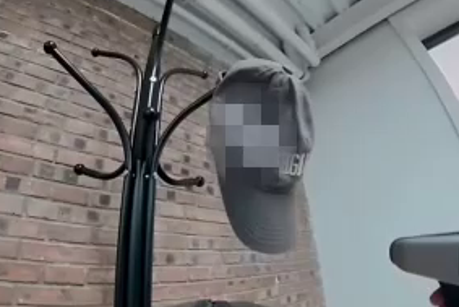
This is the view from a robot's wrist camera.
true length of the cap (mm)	240
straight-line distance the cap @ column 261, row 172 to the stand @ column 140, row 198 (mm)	186
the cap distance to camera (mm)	277
